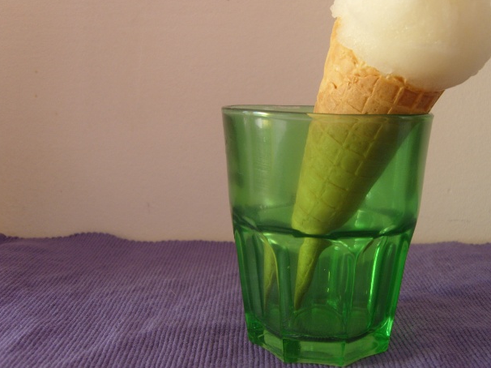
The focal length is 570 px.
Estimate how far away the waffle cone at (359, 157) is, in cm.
24.1
